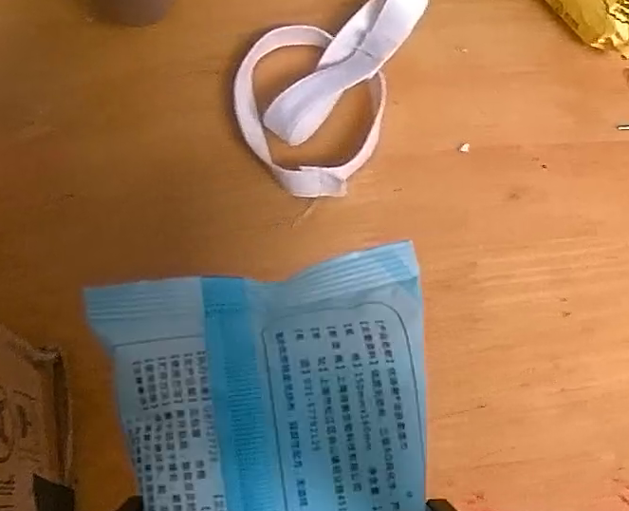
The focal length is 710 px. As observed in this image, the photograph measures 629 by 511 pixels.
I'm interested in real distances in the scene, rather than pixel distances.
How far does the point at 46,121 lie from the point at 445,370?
0.208 m

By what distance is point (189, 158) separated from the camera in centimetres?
29.5

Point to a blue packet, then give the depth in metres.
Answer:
[277,445], 0.129 metres

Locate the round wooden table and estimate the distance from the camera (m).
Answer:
(619, 369), 0.262 m

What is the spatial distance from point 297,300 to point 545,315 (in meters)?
0.162

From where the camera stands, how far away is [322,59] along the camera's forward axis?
0.290 meters

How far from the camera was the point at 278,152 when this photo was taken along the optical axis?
0.954 feet

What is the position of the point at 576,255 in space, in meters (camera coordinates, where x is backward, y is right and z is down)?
(-0.276, 0.107, -0.002)

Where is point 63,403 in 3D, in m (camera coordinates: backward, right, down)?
(-0.259, -0.098, 0.056)

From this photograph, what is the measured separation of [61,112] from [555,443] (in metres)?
0.256

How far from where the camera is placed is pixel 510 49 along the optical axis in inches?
12.04

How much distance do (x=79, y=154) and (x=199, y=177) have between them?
0.189 ft

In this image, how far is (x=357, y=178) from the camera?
0.949ft

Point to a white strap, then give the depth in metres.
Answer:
(325, 104), 0.275 metres

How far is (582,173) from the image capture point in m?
0.287

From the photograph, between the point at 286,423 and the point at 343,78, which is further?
the point at 343,78

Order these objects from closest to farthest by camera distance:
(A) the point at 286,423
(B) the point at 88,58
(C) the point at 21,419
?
(A) the point at 286,423 < (C) the point at 21,419 < (B) the point at 88,58

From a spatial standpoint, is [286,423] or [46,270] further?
[46,270]

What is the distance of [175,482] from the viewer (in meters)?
0.125

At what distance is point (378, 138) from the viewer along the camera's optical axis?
0.286m
